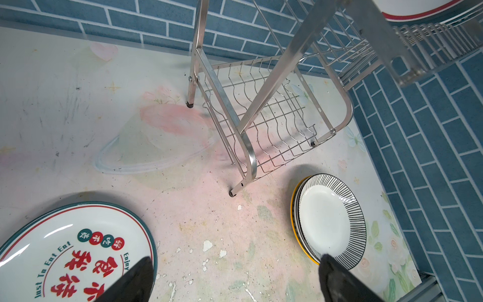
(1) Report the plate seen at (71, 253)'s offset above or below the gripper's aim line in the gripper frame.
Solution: Down by 142 mm
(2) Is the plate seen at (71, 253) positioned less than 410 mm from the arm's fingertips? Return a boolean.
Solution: True
